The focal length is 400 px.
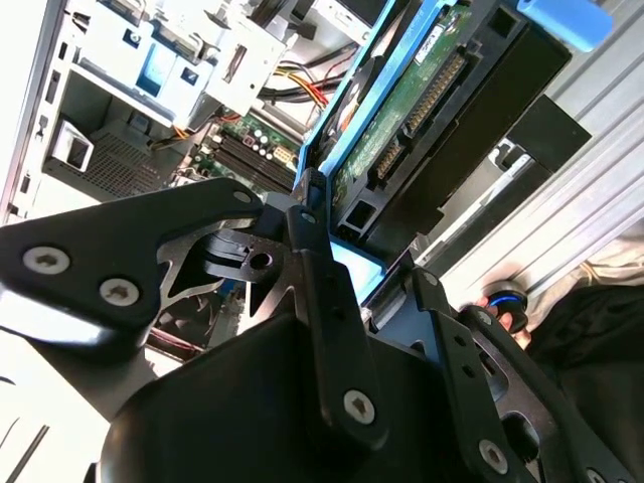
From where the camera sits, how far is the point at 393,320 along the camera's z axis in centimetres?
12.4

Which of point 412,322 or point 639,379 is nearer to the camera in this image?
point 412,322

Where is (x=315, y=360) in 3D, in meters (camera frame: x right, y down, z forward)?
(-0.001, 0.021, 0.070)

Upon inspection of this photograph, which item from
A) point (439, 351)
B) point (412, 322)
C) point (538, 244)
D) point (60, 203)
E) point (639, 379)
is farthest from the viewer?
point (639, 379)

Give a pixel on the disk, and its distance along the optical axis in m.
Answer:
(401, 130), 0.119 m

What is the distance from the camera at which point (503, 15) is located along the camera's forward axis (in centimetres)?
9.7

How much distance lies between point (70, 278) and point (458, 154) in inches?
3.97

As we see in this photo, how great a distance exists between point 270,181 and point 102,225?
40.7 centimetres

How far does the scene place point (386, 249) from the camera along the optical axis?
0.447ft

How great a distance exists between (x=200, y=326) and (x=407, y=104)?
427 mm

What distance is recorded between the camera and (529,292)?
58.6 centimetres

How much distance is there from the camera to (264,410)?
64mm

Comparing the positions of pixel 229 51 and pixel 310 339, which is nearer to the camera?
pixel 310 339

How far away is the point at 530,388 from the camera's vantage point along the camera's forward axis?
0.100 m

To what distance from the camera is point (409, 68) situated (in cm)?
13.0

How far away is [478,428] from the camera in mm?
75

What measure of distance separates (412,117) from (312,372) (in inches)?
3.16

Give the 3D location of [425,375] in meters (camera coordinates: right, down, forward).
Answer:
(0.024, 0.031, 0.089)
